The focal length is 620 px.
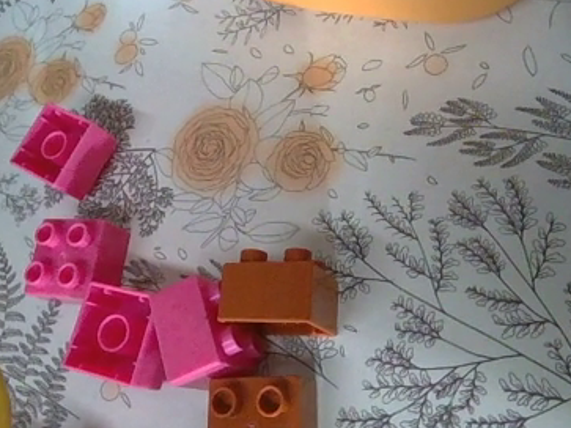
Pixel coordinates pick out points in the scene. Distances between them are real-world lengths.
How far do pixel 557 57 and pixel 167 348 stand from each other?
0.173 meters

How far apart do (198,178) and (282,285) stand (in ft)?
0.264

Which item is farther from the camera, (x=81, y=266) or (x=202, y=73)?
(x=202, y=73)

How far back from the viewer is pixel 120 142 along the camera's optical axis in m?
0.281

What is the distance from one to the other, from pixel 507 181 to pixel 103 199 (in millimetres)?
170

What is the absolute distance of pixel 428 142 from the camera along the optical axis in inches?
9.01

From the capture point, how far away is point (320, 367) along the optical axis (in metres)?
0.218

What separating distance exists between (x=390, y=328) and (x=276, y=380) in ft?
0.141

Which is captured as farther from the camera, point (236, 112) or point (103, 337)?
point (236, 112)

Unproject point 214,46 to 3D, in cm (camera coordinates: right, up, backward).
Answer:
(-3.3, 7.8, -28.0)

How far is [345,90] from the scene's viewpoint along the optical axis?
0.248 metres

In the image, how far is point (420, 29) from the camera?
0.245 metres

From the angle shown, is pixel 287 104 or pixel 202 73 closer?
pixel 287 104

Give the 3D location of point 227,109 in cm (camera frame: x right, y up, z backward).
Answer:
(-2.5, 4.6, -26.6)

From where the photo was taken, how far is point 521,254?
205mm

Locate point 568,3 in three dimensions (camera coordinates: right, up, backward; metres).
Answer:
(0.108, 0.080, -0.226)

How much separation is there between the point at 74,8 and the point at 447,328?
0.252 m

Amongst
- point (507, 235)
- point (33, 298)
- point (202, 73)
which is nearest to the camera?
point (507, 235)

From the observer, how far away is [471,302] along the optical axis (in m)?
0.207

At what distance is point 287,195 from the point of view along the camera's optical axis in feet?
0.797

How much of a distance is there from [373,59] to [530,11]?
0.208 feet

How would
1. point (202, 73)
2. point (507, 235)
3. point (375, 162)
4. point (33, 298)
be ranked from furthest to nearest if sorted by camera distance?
point (202, 73), point (33, 298), point (375, 162), point (507, 235)

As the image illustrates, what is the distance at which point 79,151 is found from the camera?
0.845ft
